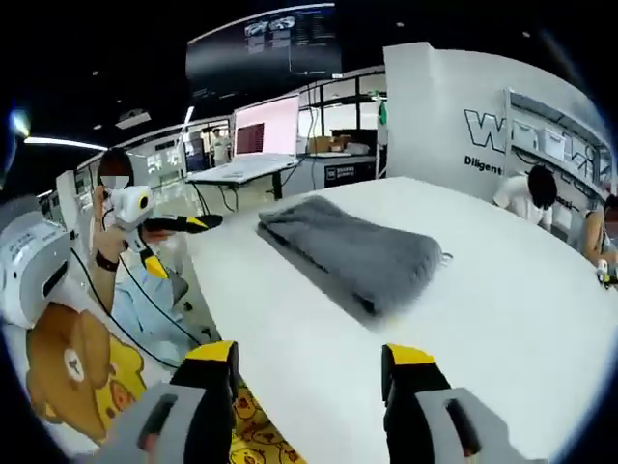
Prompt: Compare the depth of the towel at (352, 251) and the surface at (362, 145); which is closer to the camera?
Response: The towel at (352, 251)

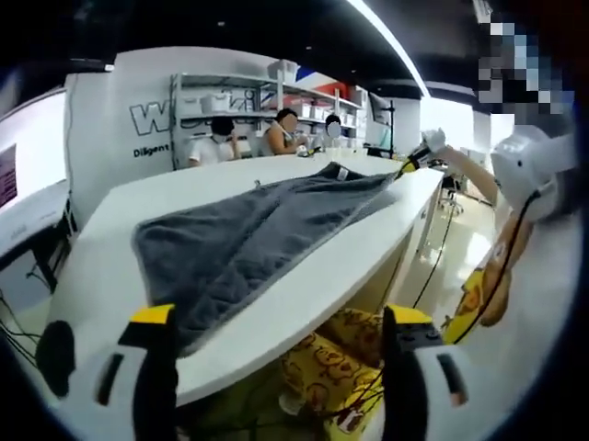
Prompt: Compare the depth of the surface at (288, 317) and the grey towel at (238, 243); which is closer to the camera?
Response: The surface at (288, 317)

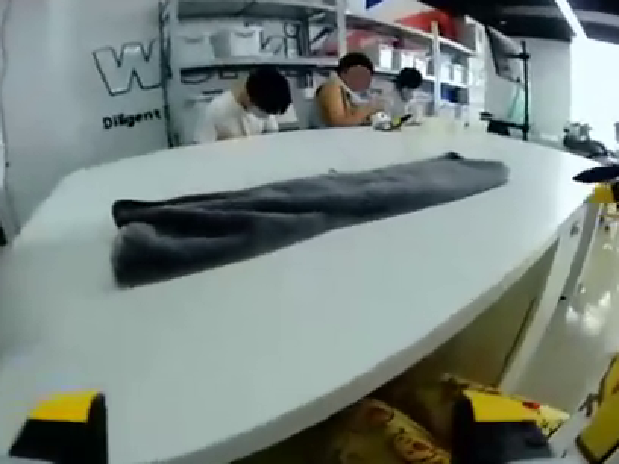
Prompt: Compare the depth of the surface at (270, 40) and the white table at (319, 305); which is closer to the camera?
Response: The white table at (319, 305)

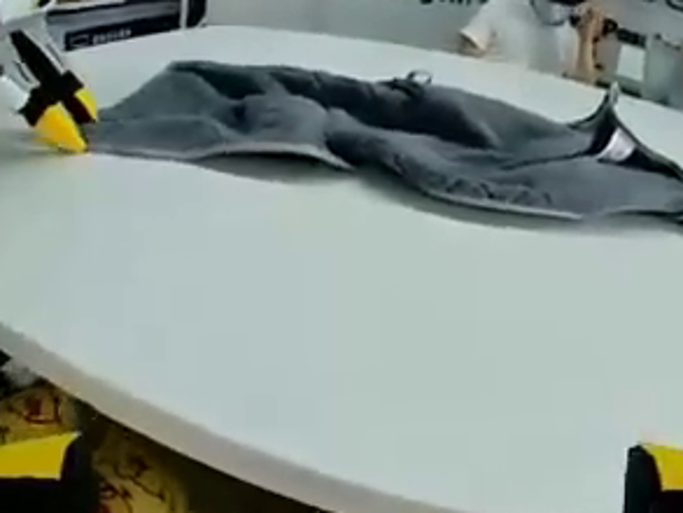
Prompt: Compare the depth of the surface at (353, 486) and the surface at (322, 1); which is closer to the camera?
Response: The surface at (353, 486)

